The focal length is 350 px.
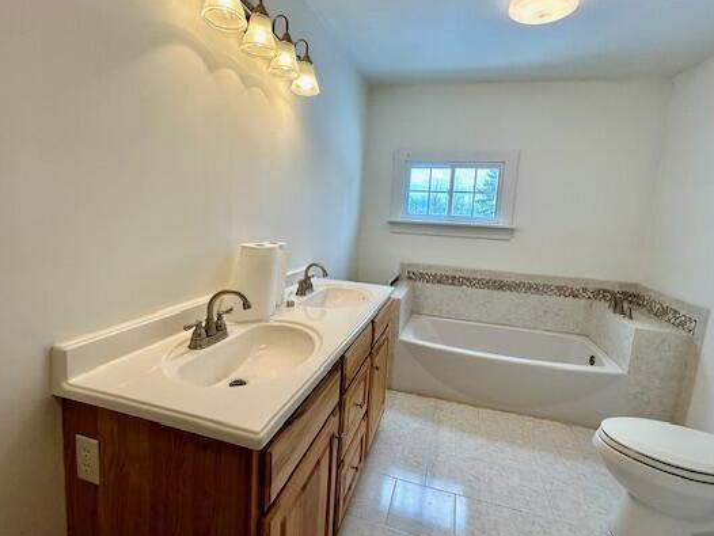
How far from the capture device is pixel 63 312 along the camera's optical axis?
2.78ft

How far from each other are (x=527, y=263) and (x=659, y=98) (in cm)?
147

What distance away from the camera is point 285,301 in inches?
62.8

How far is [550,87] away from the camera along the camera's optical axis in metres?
2.69

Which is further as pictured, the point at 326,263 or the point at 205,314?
the point at 326,263

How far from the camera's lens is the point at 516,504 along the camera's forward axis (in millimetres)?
1632

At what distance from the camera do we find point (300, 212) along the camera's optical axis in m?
2.01

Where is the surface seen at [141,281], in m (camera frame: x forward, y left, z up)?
(1.05, 0.64, -0.04)

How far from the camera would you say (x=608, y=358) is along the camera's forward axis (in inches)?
95.0

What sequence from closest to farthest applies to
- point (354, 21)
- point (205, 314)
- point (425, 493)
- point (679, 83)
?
1. point (205, 314)
2. point (425, 493)
3. point (354, 21)
4. point (679, 83)

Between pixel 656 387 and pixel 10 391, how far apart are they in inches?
117

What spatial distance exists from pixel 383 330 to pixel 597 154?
2.23 metres

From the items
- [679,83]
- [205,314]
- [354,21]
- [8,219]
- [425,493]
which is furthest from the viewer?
[679,83]

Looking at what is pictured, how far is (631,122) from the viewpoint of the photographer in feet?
8.48

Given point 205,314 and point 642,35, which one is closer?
point 205,314

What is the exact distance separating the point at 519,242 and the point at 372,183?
52.5 inches

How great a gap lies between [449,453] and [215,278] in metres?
1.53

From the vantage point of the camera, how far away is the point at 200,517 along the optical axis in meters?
0.77

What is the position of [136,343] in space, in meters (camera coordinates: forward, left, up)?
(1.01, 0.62, -0.21)

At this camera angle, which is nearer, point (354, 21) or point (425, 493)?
point (425, 493)

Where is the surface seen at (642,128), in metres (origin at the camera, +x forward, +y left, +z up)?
(2.57, -2.10, 1.03)

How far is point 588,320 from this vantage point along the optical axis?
9.19 feet

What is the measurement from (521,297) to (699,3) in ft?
6.52
